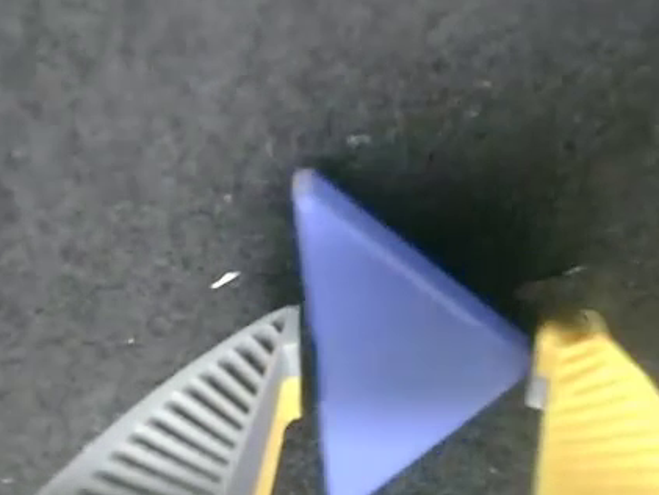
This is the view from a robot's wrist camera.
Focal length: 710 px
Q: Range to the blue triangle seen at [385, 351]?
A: 107 mm
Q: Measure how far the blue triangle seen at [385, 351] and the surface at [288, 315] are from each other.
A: 15 mm
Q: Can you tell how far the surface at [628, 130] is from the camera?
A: 92 mm
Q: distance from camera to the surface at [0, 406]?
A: 117 mm
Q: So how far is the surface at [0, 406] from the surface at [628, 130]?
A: 104 mm
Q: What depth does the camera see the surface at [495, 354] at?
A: 108 mm
